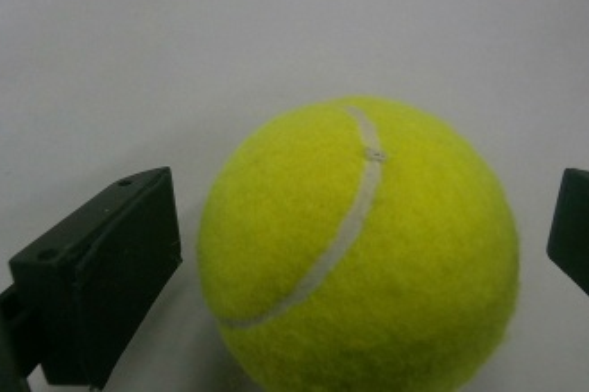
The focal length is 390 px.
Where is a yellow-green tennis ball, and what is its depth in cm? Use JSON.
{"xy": [358, 249], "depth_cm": 5.6}
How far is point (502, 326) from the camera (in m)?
0.068
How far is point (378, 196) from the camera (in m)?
0.058
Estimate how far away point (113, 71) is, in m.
0.122
